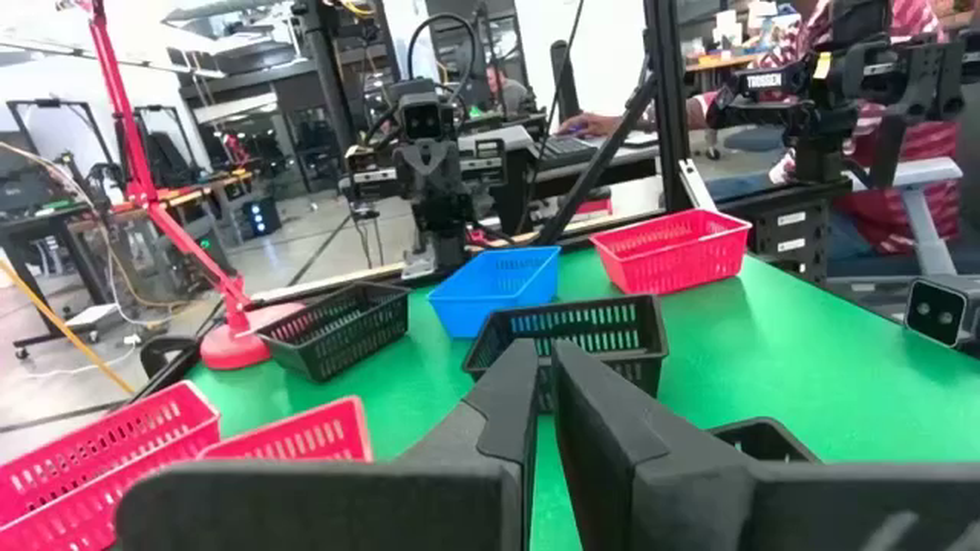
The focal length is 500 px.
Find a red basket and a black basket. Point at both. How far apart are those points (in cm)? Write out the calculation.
Red basket: at (679, 251), depth ≈ 53.4 cm
Black basket: at (322, 339), depth ≈ 52.0 cm
Offset in the image plane ≈ 39.1 cm
Depth offset = 53.4 − 52.0 = 1.4 cm
Straight-line distance = √(offset in the image plane² + depth offset²) = √(39.1² + 1.4²) = 39.1 cm
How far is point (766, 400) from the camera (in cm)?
35.7
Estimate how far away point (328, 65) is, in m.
1.126
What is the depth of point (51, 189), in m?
4.005
